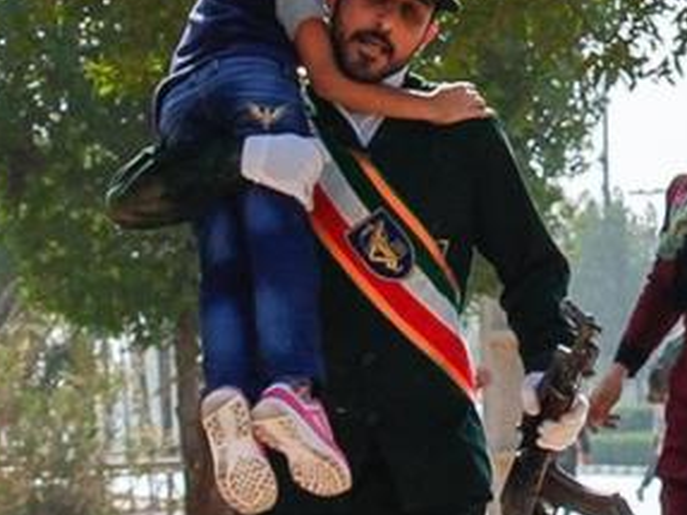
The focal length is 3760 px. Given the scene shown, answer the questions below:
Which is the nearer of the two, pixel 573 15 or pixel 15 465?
pixel 573 15

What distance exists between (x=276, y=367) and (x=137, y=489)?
44.5m

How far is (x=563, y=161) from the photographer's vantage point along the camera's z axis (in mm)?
26287

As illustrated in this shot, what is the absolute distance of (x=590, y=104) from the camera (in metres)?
21.8

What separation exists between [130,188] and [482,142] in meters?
0.65

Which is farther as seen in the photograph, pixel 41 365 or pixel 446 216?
pixel 41 365

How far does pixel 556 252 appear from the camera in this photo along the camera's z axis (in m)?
6.98

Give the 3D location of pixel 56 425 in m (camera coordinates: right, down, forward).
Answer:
(-2.70, 1.57, 35.22)

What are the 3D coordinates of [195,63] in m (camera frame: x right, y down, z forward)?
(-0.28, -0.36, 6.97)

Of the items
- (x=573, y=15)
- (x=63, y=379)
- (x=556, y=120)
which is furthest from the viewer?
(x=63, y=379)

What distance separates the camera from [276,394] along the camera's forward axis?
6.42 meters

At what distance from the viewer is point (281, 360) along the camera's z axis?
6508mm

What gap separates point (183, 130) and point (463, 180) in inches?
20.4

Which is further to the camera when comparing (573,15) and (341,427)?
(573,15)

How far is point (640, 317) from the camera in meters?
9.83

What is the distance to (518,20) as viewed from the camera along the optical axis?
12388 mm

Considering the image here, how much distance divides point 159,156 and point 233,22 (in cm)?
29

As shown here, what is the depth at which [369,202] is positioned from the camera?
6718 mm

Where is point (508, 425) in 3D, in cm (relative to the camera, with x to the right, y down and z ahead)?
(121, 123, 2749)

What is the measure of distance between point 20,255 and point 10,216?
0.32 m

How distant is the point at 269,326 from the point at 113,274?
1843 centimetres

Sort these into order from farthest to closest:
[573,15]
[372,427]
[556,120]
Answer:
1. [556,120]
2. [573,15]
3. [372,427]

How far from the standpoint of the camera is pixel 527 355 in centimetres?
705
